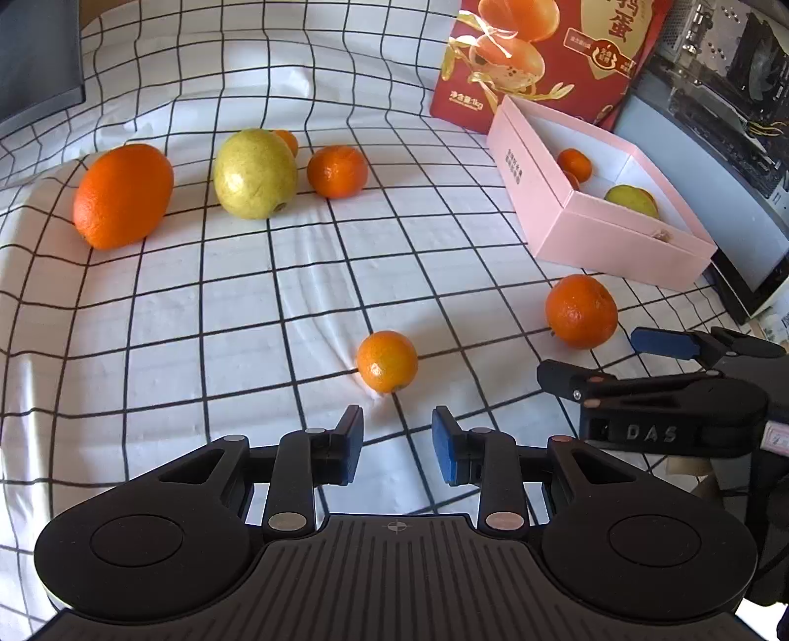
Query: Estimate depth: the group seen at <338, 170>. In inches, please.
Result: I'd estimate 9.7 in.
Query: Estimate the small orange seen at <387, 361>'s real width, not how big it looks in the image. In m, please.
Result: Close to 0.029 m.
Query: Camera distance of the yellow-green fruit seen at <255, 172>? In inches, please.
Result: That's 8.1 in.
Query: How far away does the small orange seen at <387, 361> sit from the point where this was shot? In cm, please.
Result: Close to 17.2 cm.
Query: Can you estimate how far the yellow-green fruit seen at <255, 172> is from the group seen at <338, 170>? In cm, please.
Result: Estimated: 6.4 cm.
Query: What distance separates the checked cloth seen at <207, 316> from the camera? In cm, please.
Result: Roughly 19.4 cm from the viewpoint.
